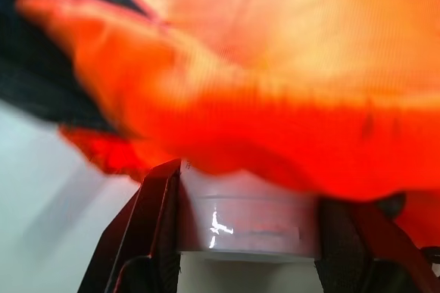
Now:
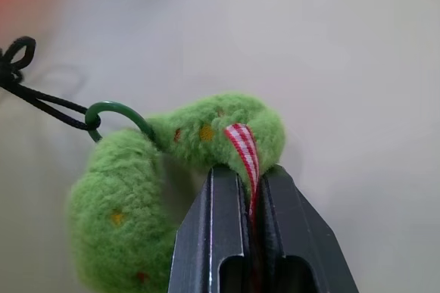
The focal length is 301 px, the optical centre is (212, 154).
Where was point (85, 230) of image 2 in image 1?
out of view
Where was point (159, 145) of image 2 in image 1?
out of view
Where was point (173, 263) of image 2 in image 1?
on the gripper
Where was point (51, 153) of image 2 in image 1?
out of view
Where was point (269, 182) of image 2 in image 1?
on the gripper
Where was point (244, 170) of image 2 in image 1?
moved
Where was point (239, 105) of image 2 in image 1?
out of view
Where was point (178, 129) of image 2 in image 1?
out of view
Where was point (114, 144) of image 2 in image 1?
out of view
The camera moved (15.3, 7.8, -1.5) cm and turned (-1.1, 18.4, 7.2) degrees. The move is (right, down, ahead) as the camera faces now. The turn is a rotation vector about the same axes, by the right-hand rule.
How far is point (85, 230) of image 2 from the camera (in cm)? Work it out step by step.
Match in image 1: out of view, so can't triangulate
Estimated depth ≈ 7.7 cm
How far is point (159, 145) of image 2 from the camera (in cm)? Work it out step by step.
Match in image 1: out of view, so can't triangulate
Estimated depth ≈ 10.0 cm
